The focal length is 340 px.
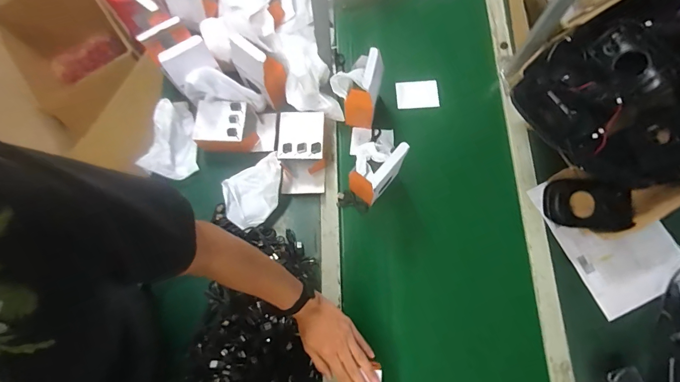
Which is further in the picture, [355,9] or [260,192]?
[355,9]

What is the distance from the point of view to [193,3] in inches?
27.65

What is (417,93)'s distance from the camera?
2.713ft

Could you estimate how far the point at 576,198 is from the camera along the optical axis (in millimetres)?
682

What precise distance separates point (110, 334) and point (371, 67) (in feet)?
1.973

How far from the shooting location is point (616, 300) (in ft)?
2.230

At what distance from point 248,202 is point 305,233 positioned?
0.454ft

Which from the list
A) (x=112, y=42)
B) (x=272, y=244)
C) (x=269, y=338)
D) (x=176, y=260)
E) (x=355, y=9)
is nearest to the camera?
(x=176, y=260)

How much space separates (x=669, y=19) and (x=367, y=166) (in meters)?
0.601

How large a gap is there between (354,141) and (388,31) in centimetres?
32.1

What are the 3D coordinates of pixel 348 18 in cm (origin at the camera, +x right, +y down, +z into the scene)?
(2.1, -43.7, 86.7)

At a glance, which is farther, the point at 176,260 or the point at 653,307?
the point at 653,307

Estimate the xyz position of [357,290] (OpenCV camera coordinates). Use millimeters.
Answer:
(40, 224, 771)

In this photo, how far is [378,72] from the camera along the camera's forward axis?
68.3 centimetres

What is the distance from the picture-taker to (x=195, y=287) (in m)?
0.692

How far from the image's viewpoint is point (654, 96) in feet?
2.107

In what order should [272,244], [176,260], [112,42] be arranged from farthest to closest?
[112,42], [272,244], [176,260]

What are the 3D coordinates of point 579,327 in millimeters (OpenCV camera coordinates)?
(486, 278, 694)

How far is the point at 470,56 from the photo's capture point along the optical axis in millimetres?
887

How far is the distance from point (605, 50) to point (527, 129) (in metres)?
0.195

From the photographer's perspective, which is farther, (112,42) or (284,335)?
(112,42)

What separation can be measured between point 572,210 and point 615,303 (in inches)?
8.01

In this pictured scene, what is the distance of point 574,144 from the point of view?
64.9 centimetres
